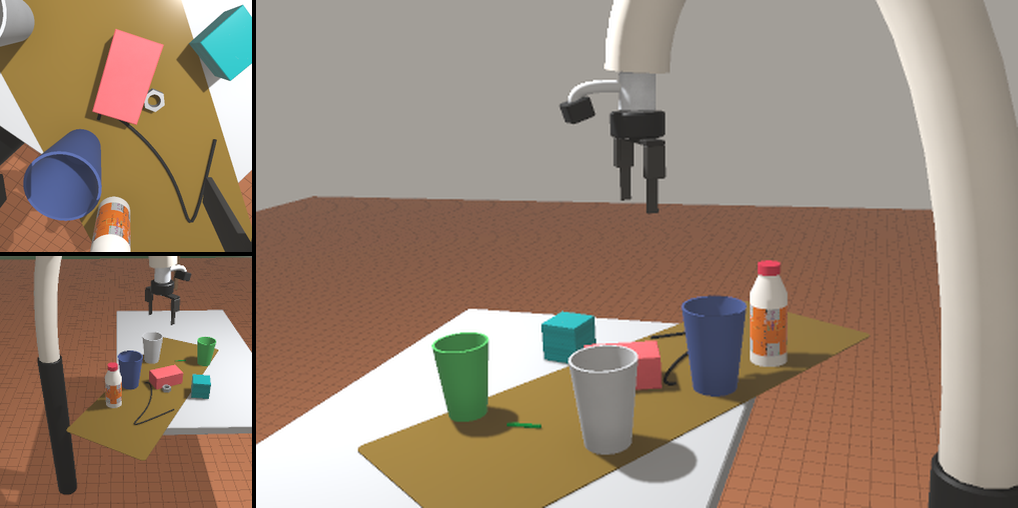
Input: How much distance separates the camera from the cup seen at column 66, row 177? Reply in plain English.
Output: Roughly 333 mm.
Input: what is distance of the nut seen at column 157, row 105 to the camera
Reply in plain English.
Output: Looks like 334 mm.
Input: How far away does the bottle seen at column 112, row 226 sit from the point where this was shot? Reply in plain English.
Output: It's roughly 321 mm from the lens.
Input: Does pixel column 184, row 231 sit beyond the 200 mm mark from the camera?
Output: Yes.
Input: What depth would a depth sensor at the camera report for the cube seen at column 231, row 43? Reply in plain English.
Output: The depth is 269 mm.
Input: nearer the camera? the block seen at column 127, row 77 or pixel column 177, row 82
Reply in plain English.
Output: That would be the block seen at column 127, row 77.
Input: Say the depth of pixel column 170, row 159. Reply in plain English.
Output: 368 mm.
